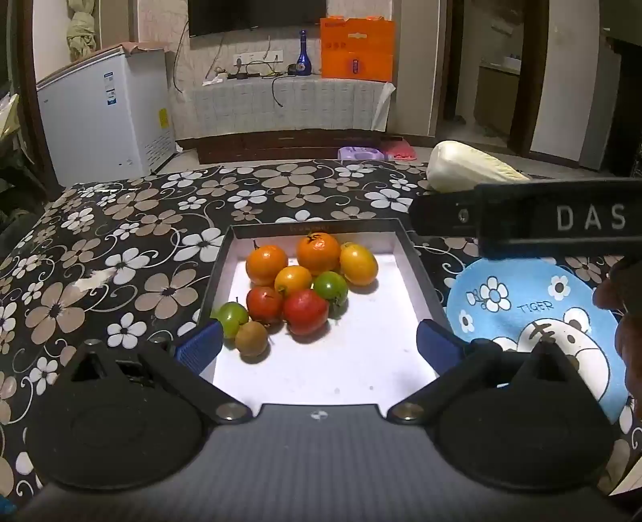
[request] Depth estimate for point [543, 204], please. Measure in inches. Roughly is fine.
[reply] 3
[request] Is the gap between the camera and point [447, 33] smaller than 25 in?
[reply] no
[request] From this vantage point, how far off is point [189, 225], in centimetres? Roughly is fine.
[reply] 37
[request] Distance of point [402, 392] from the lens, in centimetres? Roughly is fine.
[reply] 19
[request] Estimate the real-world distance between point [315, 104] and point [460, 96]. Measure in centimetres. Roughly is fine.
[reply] 231
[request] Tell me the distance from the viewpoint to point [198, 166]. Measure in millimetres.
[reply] 1758
